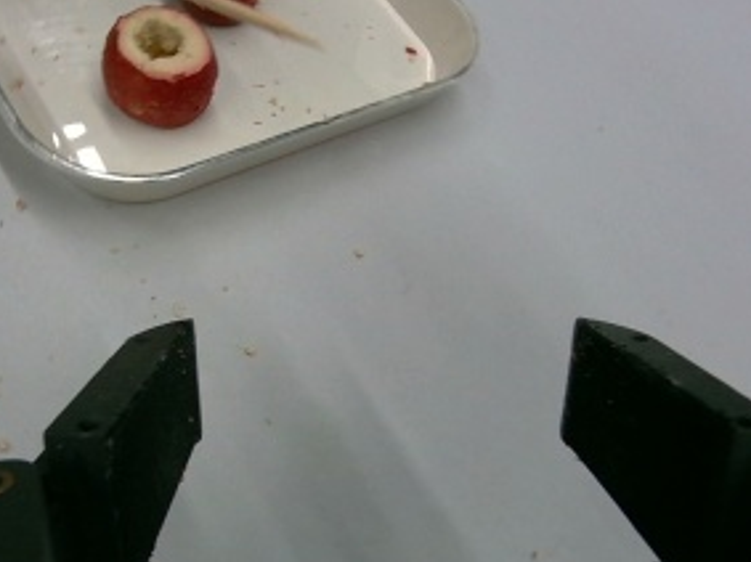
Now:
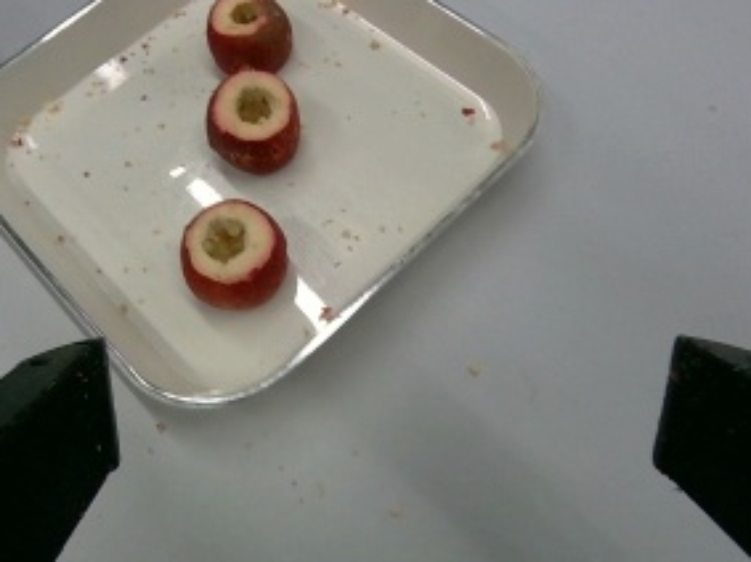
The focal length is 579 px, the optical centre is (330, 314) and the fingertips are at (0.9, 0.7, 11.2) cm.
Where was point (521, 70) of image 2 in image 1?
[466, 23]
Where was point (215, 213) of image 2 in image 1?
[156, 15]
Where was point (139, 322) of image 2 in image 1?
[34, 101]
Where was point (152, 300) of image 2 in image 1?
[53, 86]
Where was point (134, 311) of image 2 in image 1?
[30, 89]
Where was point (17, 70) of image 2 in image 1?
out of view
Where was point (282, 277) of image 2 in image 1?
[202, 106]
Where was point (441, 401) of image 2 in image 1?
[321, 269]
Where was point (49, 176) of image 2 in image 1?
out of view
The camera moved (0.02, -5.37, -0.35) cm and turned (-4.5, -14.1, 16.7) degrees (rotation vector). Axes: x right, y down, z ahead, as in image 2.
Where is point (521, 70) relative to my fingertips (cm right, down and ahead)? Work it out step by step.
Same point in image 1: (466, 23)
Lens distortion: small
Corrected for the turn = (466, 23) rotated by (4.5, 14.1, -16.7) degrees = (525, -114)
Disparity in y = -114 - 70 = -184 px
Pixels from centre = -114 - 314 = -428 px
Depth = (focal length * move down - pixels from centre * move ahead) / disparity = (579 * (-5.37) - (-428) * (-0.35)) / (-184) = (-3109.23 - 149.8) / (-184) = -3259.03 / (-184) = 17.7 cm
Right of the camera = (x - centre x) * depth / focal length = (521 - 330) * 17.7 / 579 = 5.8 cm
Down from the camera = (y - centre y) * depth / focal length = (70 - 314) * 17.7 / 579 = -7.5 cm
From the fingertips = (right, down, depth) - fingertips = (5.8, -7.5, 17.7) - (0.9, 0.7, 11.2) = (4.9, -8.2, 6.5) cm
Would the fingertips close on that exact spot? no
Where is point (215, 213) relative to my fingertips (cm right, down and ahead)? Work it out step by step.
Same point in image 1: (156, 15)
Lens distortion: small
Corrected for the turn = (156, 15) rotated by (4.5, 14.1, -16.7) degrees = (215, 18)
Disparity in y = 18 - 213 = -195 px
Pixels from centre = 18 - 314 = -296 px
Depth = (focal length * move down - pixels from centre * move ahead) / disparity = (579 * (-5.37) - (-296) * (-0.35)) / (-195) = (-3109.23 - 103.6) / (-195) = -3212.83 / (-195) = 16.5 cm
Right of the camera = (x - centre x) * depth / focal length = (215 - 330) * 16.5 / 579 = -3.3 cm
Down from the camera = (y - centre y) * depth / focal length = (213 - 314) * 16.5 / 579 = -2.9 cm
From the fingertips = (right, down, depth) - fingertips = (-3.3, -2.9, 16.5) - (0.9, 0.7, 11.2) = (-4.2, -3.6, 5.3) cm
Would the fingertips close on that exact spot? no
